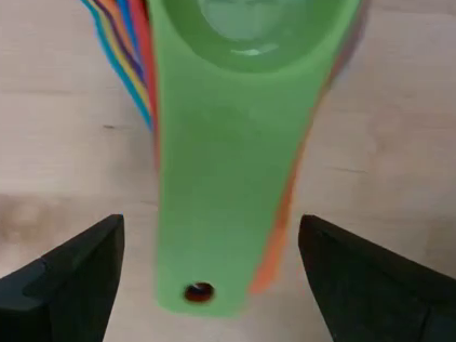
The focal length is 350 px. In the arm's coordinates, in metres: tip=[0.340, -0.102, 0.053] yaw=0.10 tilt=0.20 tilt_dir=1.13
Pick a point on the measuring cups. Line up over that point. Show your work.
Measuring cups: pixel (245, 34)
Going straight down, the gripper lands at: (210, 228)
Error right in the picture ≈ 0.007 m
Error up in the picture ≈ 0.056 m
Picture right, in the arm's axes = (cos(yaw), sin(yaw)) = (cos(0.10), sin(0.10)) = (0.995, 0.100)
Picture up, in the arm's axes = (-sin(yaw), cos(yaw)) = (-0.100, 0.995)
Move = error right × picture right + error up × picture up = 0.007 × (0.995, 0.100) + 0.056 × (-0.100, 0.995) = (0.001, 0.056) m
Goal = tip + move = (0.340, -0.102) + (0.001, 0.056) = (0.341, -0.046) m
Length of the move = √(0.001² + 0.056²) = 0.056 m
Already lined up (within 0.02 m)? 0.056 ≥ 0.02, so no
